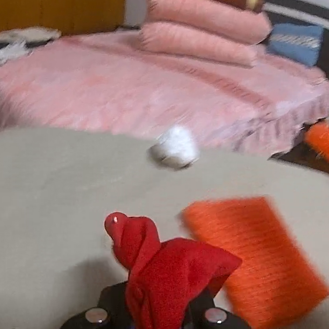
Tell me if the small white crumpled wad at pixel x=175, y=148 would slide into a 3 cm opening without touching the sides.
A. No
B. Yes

A.

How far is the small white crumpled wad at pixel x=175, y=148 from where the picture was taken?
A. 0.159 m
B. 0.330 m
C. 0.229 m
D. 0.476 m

B.

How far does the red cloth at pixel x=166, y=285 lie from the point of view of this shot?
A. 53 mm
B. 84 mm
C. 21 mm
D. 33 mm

B.

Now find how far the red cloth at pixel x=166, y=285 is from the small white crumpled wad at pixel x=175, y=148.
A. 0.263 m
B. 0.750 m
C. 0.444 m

A.

